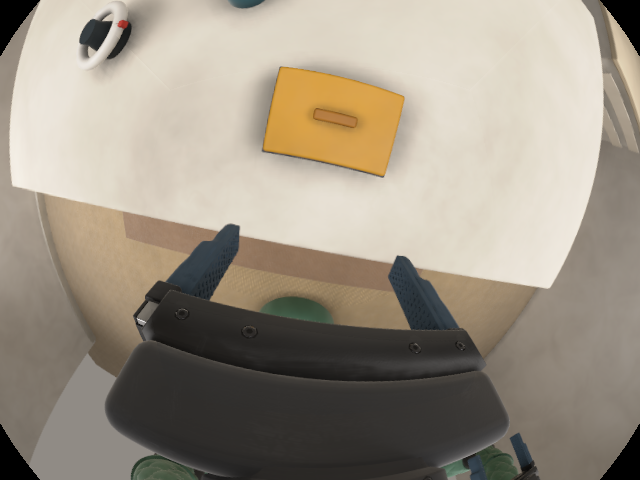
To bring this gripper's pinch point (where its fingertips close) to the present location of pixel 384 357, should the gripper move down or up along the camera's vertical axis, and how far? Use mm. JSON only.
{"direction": "down", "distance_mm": 25}

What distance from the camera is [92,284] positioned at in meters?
1.351

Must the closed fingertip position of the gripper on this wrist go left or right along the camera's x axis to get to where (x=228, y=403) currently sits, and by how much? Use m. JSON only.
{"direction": "left", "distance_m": 0.018}

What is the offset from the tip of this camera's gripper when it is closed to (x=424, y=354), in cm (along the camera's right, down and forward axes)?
(3.4, 2.7, -9.4)

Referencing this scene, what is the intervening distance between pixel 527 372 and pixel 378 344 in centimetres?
268.6

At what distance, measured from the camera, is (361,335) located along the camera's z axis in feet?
0.205

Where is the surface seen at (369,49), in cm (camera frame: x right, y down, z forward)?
(6.2, -23.8, 20.1)

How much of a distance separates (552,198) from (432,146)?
0.345 metres

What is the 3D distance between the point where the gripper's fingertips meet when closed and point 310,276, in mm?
1135

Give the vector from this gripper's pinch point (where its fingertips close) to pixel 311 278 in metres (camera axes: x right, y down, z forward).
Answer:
(-0.048, 0.214, 1.122)

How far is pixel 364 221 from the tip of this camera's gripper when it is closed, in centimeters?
16.6

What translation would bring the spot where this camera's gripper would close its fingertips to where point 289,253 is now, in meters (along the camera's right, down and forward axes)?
(-0.165, 0.064, 1.048)

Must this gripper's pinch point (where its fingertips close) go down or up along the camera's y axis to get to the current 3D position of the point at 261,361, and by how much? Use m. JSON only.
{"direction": "down", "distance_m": 0.021}

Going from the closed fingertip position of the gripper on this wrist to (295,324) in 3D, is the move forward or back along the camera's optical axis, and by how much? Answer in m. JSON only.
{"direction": "back", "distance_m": 0.091}

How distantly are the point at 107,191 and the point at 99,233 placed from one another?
5.213 feet

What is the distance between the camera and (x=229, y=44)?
0.191 meters

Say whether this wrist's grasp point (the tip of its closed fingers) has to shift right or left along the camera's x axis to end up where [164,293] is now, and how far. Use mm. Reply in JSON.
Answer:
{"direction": "left", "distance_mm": 57}

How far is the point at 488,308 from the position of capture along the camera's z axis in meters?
1.489

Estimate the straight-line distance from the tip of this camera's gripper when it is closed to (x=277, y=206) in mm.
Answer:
159

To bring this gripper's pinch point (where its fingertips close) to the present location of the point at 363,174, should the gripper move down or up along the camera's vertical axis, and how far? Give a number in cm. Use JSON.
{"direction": "up", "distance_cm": 9.3}
